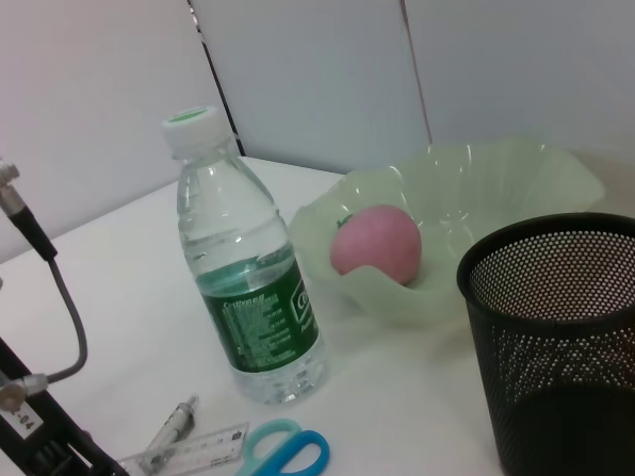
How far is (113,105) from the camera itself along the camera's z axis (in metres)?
0.805

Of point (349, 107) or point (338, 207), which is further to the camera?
point (349, 107)

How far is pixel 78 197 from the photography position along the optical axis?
808 mm

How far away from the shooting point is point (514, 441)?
272 mm

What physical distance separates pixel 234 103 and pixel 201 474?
23.63 inches

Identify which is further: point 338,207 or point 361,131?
point 361,131

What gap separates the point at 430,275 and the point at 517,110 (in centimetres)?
14.3

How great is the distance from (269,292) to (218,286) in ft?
0.090

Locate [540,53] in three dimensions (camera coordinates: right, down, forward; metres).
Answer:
(0.155, -0.128, 0.453)

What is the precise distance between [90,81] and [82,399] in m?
0.458

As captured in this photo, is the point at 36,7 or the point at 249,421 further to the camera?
the point at 36,7

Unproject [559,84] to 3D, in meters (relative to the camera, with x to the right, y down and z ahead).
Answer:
(0.168, -0.106, 0.452)

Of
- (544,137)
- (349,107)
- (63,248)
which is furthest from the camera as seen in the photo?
(63,248)

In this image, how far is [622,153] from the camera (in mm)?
438

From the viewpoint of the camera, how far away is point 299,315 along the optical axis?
1.222 feet

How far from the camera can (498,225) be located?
50.2cm

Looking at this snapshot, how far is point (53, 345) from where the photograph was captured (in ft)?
1.775

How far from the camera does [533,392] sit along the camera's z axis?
0.812 feet

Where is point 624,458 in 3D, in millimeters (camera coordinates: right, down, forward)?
(119, 85, 251)

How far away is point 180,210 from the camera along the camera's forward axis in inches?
13.81

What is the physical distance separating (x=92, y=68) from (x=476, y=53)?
0.487m

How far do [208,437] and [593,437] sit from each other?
0.718 ft

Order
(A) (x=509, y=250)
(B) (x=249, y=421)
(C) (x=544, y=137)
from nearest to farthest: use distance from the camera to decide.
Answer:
(A) (x=509, y=250) → (B) (x=249, y=421) → (C) (x=544, y=137)
